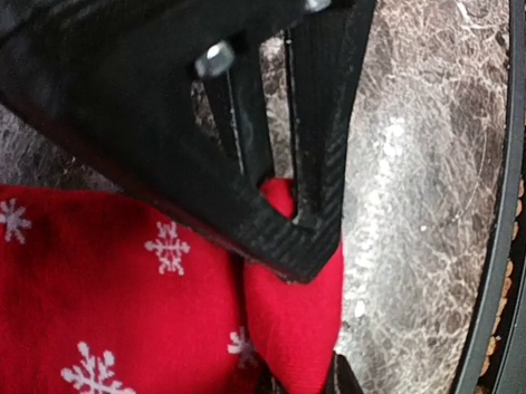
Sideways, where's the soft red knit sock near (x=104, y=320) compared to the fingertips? Close to 5.6 centimetres left.
